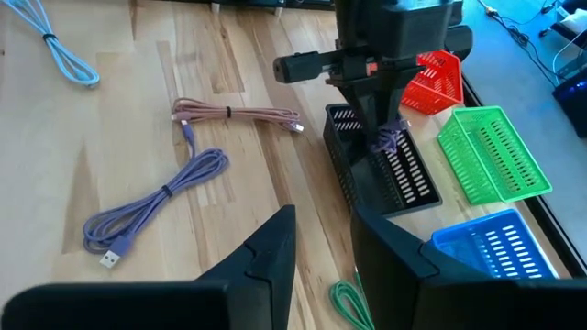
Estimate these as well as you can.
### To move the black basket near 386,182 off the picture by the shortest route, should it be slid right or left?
right

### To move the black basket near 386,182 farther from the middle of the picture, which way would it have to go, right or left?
right

